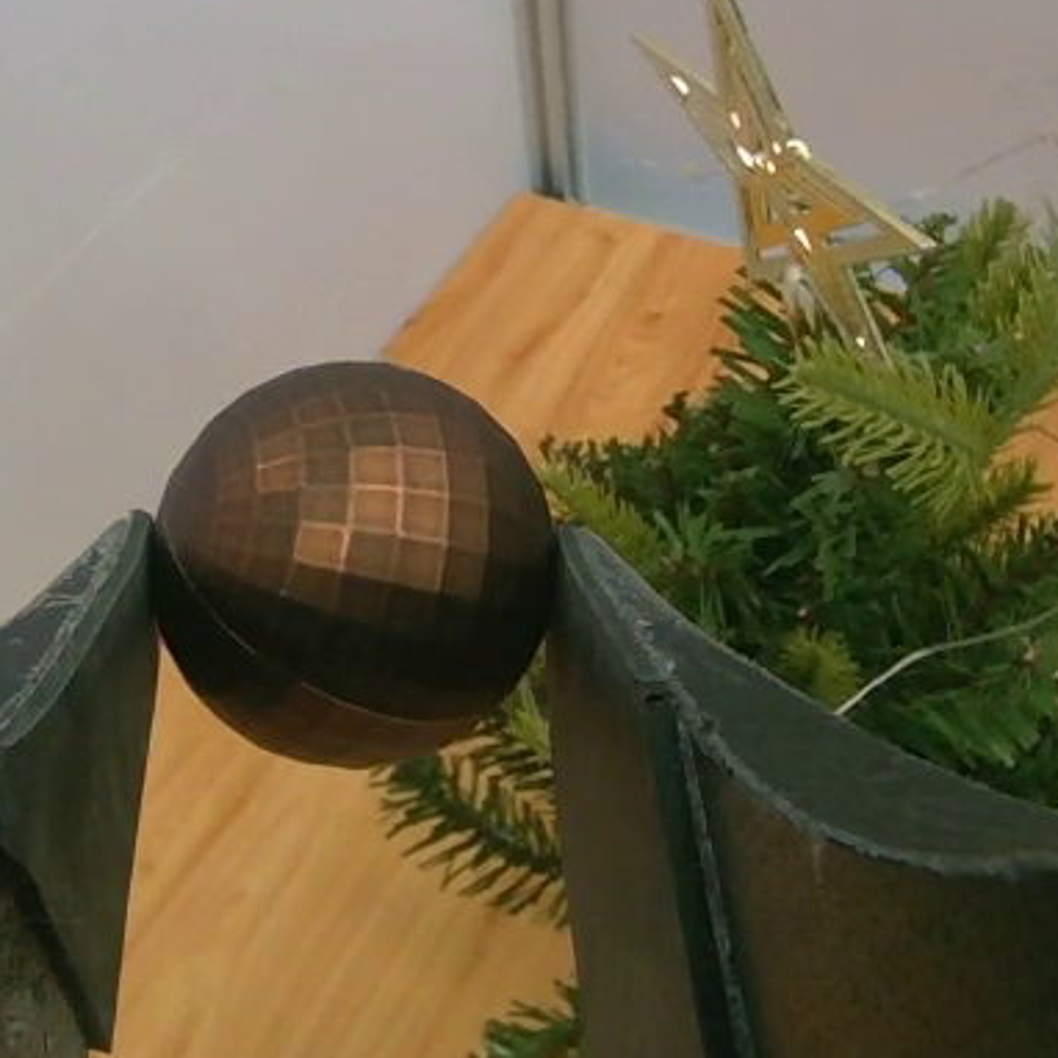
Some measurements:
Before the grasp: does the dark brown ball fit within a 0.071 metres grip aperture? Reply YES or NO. YES.
